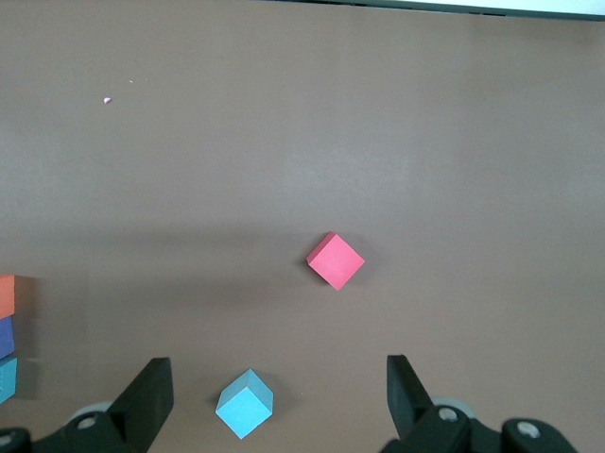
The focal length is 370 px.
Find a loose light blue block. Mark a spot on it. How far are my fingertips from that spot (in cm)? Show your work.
Where the fingertips would meet: pixel (280, 360), depth: about 16.4 cm
Loose light blue block: pixel (245, 404), depth: about 53.7 cm
Ahead = object depth - fingertip depth = 53.7 - 16.4 = 37.3 cm
Right of the fingertips: about -7.7 cm
Down from the fingertips: about 20.1 cm
Total distance = sqrt(ahead^2 + right^2 + down^2) = sqrt(37.3^2 + (-7.7)^2 + 20.1^2) = 43.1 cm
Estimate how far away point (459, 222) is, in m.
0.593
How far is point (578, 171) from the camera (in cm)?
59.8
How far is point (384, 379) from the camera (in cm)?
60.4
